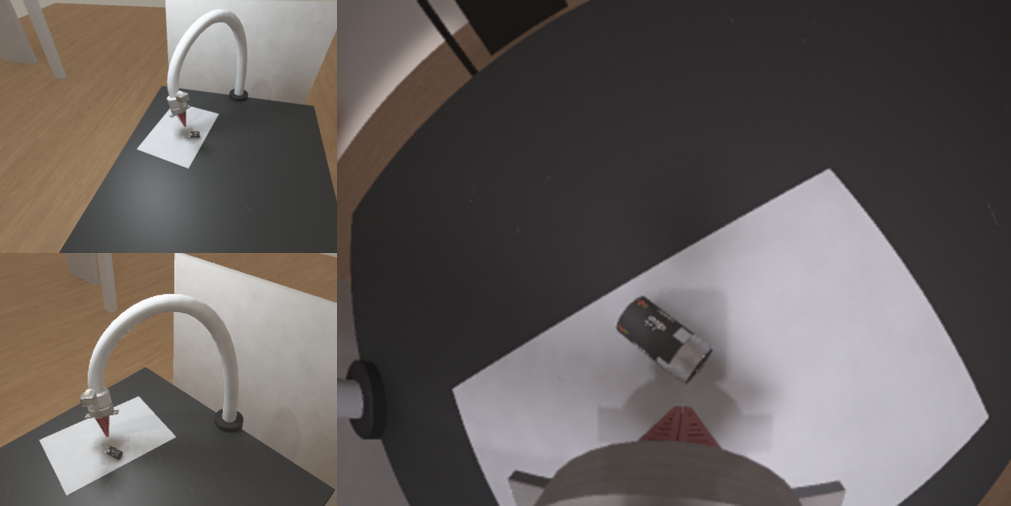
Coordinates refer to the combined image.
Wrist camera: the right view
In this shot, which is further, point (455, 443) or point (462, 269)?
point (462, 269)

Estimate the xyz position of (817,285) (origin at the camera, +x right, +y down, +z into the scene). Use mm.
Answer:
(88, 19, 180)

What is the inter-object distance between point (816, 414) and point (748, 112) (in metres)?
0.227

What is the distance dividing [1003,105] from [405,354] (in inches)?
27.91

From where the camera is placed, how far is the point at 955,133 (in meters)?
0.198

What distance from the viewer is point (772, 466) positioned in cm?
14.8

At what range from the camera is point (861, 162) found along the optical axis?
0.206m

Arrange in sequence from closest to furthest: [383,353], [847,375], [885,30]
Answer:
[847,375]
[383,353]
[885,30]

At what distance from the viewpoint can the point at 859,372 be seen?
0.514 ft

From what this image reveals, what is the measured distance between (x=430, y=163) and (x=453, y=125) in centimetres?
6.0

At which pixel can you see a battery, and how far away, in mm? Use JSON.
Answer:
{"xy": [662, 338], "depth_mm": 162}

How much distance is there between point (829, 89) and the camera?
9.28 inches

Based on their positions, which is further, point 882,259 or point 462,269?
point 462,269

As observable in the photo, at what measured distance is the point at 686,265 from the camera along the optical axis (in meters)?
0.201

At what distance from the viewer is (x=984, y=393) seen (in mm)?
128

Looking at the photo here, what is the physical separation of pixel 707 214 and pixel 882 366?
152 millimetres

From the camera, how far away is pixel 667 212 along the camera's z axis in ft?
0.718

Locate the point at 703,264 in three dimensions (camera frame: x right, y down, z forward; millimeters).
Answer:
(19, 7, 199)
